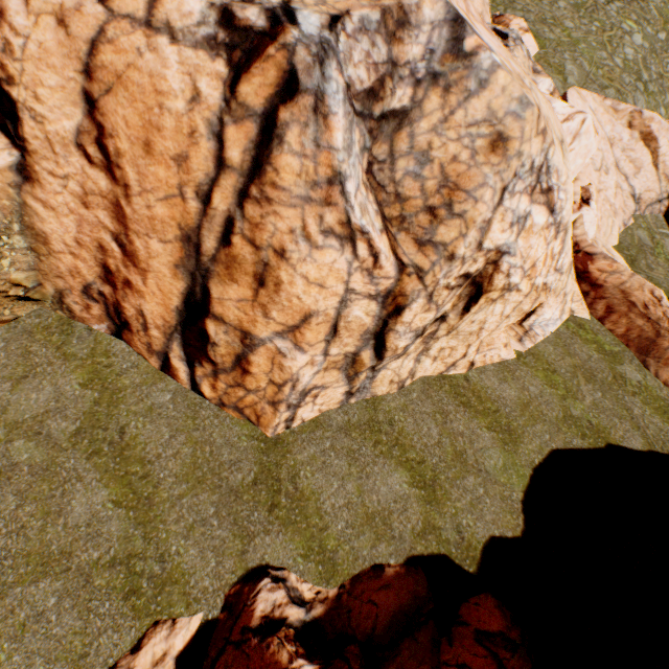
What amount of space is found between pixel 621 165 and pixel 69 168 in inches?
912

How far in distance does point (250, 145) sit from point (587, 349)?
13144mm

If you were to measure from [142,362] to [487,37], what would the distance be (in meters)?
11.1

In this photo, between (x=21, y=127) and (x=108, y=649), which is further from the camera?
(x=21, y=127)

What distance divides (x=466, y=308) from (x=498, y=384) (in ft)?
11.8

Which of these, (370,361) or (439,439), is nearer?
(370,361)

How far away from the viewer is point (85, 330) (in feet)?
29.2

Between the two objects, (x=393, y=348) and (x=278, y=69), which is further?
(x=393, y=348)

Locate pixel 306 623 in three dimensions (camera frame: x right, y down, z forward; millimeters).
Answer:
(-542, 5660, 6551)

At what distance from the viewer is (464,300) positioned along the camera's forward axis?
8.38 meters

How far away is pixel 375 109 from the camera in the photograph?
646 centimetres

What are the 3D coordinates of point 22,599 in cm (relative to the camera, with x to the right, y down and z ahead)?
(-585, 497, 627)

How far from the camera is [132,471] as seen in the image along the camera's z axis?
7652mm

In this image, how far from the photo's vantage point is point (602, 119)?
667 inches

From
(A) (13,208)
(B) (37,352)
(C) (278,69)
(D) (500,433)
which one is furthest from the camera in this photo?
(D) (500,433)

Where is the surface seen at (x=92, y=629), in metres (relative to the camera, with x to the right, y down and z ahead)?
(-4.52, 5.52, 6.25)

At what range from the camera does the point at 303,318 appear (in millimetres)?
7359

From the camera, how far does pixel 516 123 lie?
6.57 metres

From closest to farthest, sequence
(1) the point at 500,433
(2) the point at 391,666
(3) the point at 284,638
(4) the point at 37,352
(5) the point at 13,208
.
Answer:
(3) the point at 284,638
(2) the point at 391,666
(5) the point at 13,208
(4) the point at 37,352
(1) the point at 500,433

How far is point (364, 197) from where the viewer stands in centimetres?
697

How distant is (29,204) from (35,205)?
0.31 ft

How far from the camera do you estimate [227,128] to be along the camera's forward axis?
6.16 meters

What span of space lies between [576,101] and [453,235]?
15.4 meters
